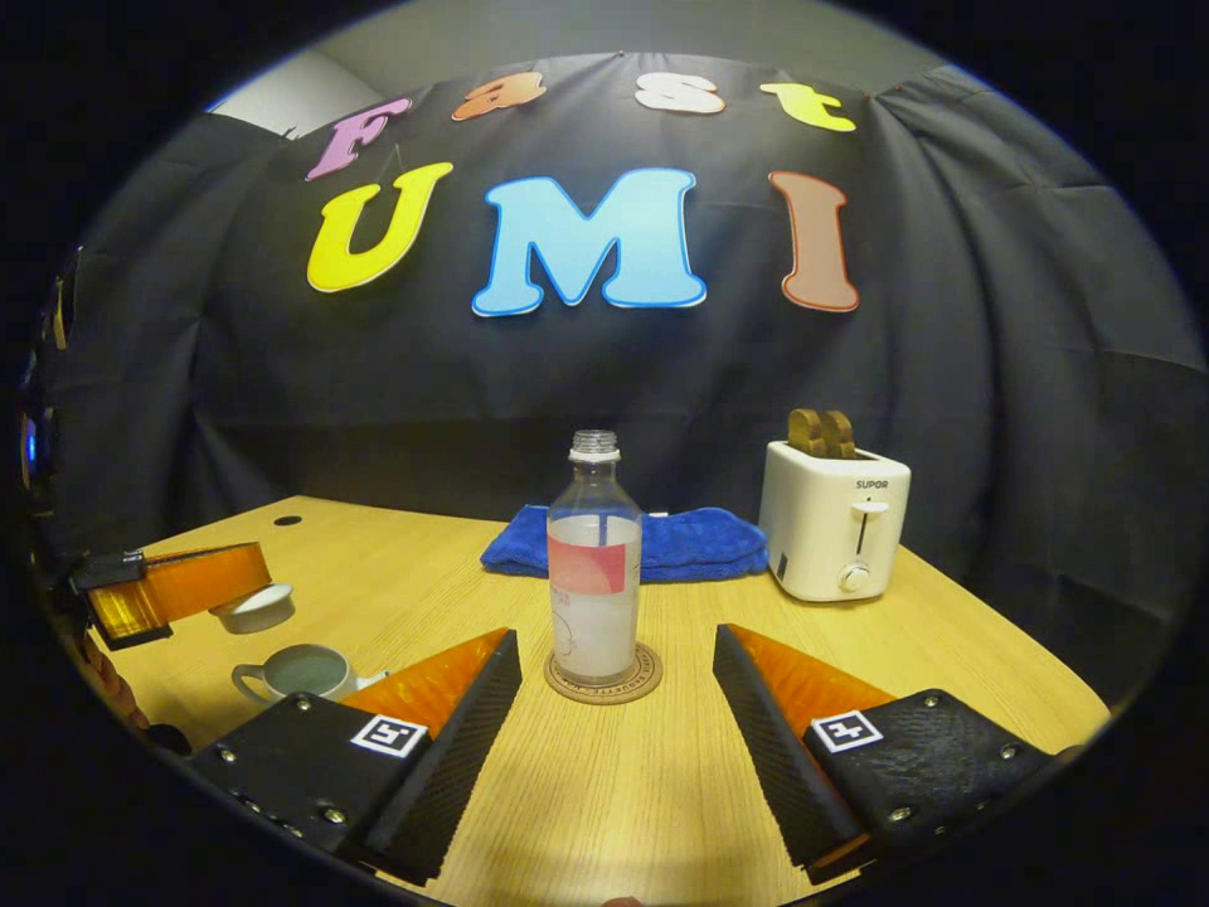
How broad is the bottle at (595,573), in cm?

about 5.2 centimeters

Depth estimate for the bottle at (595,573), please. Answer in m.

about 0.212 meters

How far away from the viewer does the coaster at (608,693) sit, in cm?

about 22.9 centimeters

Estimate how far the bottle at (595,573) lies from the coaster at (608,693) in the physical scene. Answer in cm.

about 10.8 centimeters

